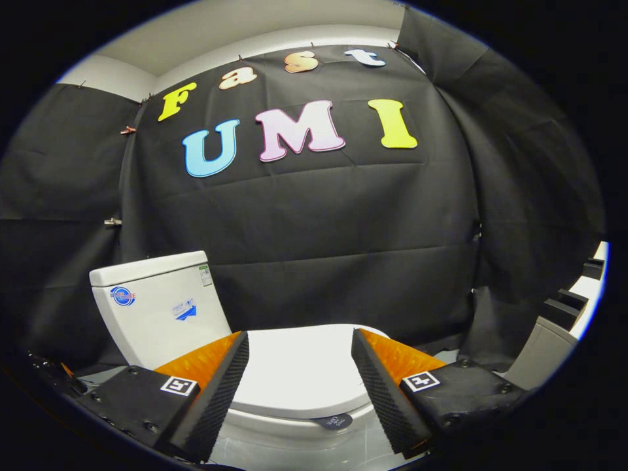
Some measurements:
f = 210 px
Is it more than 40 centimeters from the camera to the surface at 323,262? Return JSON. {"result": true}
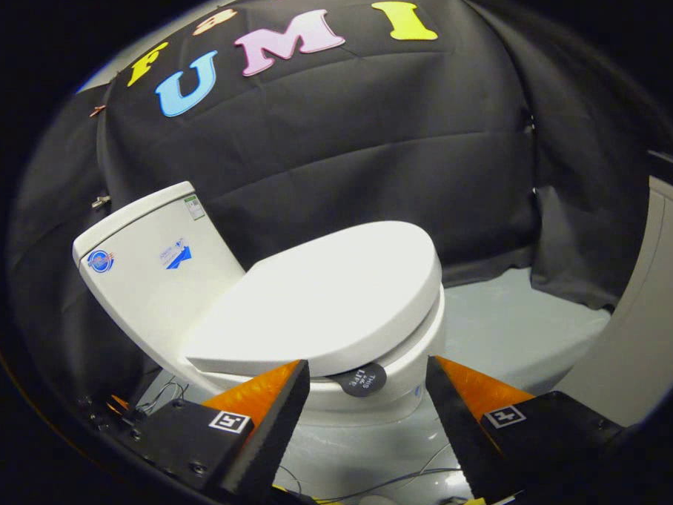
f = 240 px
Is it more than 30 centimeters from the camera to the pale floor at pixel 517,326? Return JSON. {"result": true}
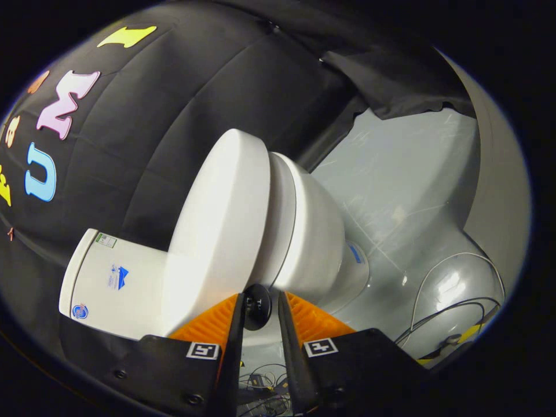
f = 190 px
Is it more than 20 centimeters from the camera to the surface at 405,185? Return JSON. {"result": true}
